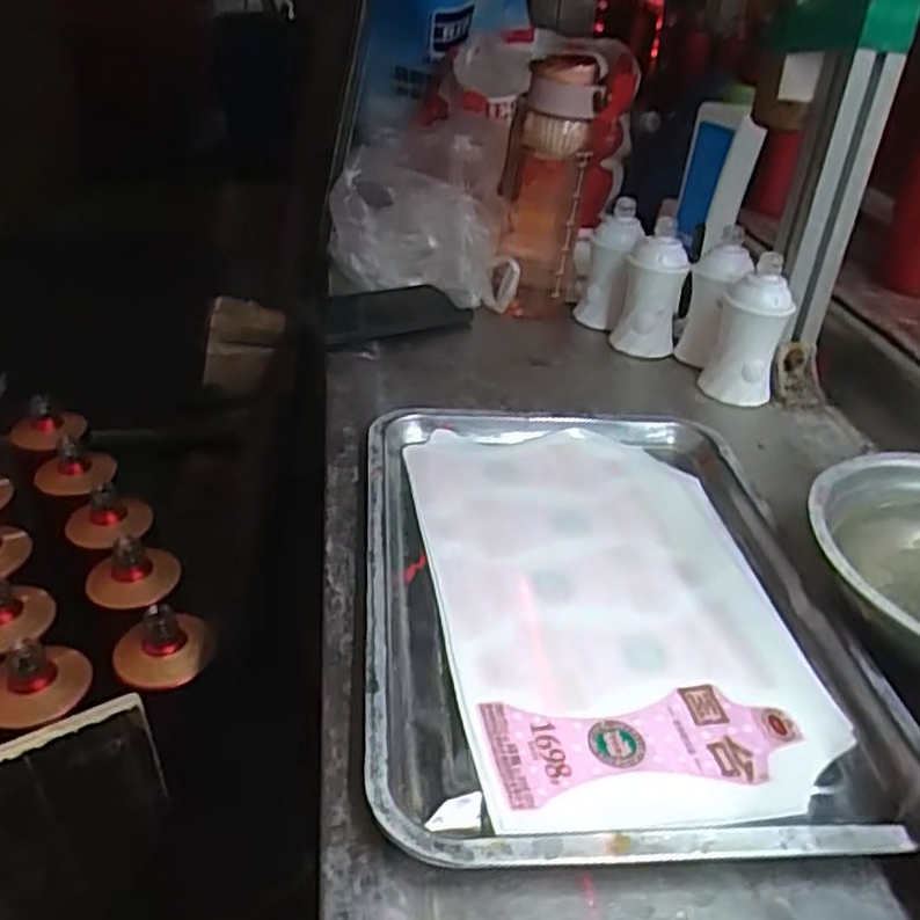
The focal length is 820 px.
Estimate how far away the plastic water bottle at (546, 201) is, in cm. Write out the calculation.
Endpoints: (569, 54), (518, 315)
True size ≈ 24.7 cm
Size in the image = √((569 - 518)² + (315 - 54)²) = 266 px
Distance = focal length × true size / size in the image = 820 × 24.7 / 266 = 76.1 cm
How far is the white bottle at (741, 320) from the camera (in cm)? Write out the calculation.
Endpoints: (777, 252), (729, 405)
True size ≈ 13.1 cm
Size in the image = √((777 - 729)² + (405 - 252)²) = 160 px
Distance = focal length × true size / size in the image = 820 × 13.1 / 160 = 67.1 cm
